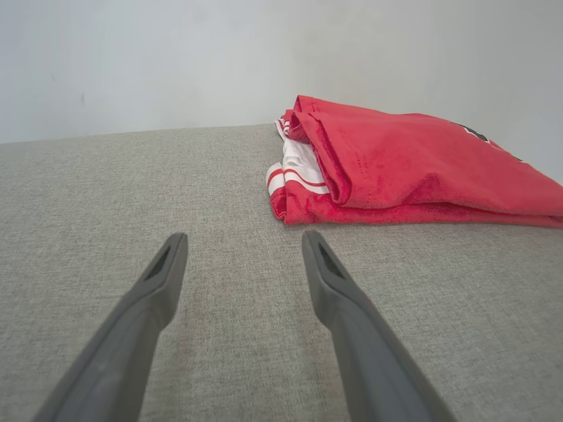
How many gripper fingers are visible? Two fingers.
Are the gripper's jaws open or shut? The gripper's jaws are open.
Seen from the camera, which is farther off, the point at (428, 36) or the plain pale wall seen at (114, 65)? point at (428, 36)
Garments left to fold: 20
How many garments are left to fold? There are 20 garments left to fold.
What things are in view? A red and white piece of clothing, a grey fabric-like surface, a pale wall and two dark gripper fingers are in view.
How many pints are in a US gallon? There are 8 pints in a US gallon.
